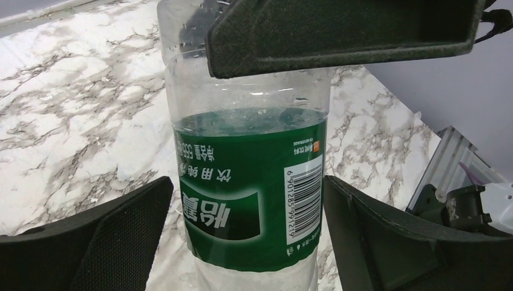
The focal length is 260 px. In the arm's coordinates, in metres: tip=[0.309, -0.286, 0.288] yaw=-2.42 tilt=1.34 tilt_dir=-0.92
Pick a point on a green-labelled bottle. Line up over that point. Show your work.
Green-labelled bottle: at (242, 151)
Where the gripper would land: (246, 181)
Gap right in the image ≈ -0.016 m
Gap up in the image ≈ -0.011 m (measured parallel to the ground, though from here the point appears above the landing spot)
Image right, in the arm's axes = (cos(yaw), sin(yaw)) = (cos(-2.42), sin(-2.42)) = (-0.751, -0.661)
Image up, in the arm's axes = (-sin(yaw), cos(yaw)) = (0.661, -0.751)
Move = gap right × image right + gap up × image up = -0.016 × (-0.751, -0.661) + (-0.011) × (0.661, -0.751) = (0.005, 0.019) m
New position = tip + move = (0.309, -0.286) + (0.005, 0.019) = (0.314, -0.267) m
Length of the move = √(0.005² + 0.019²) = 0.01965 m
Lined up before the move (within 0.02 m)? 0.01965 < 0.02, so yes
